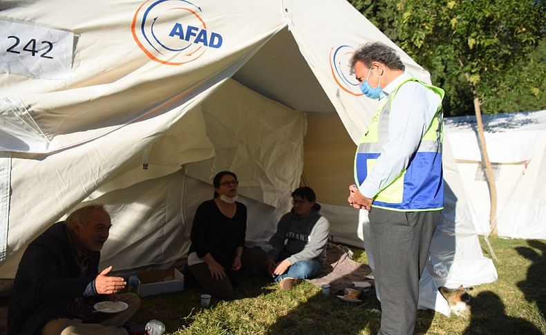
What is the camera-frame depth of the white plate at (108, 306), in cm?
266.0
